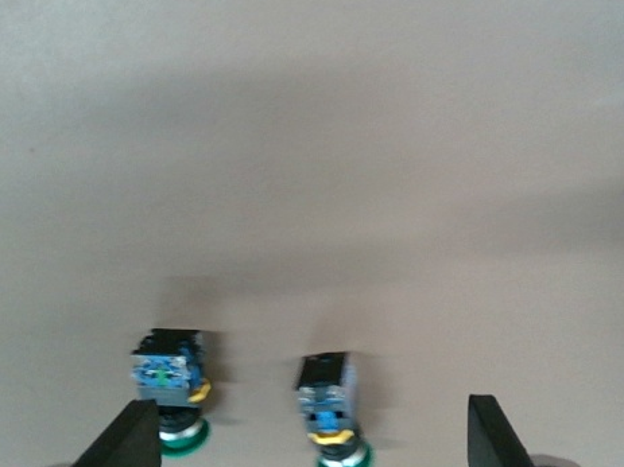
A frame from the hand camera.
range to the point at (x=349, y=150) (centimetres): 28.2
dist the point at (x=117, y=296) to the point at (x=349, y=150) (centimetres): 18.0
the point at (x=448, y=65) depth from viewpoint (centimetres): 25.6
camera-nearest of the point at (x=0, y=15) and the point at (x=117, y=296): point at (x=0, y=15)
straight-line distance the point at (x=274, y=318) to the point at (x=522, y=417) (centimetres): 17.5
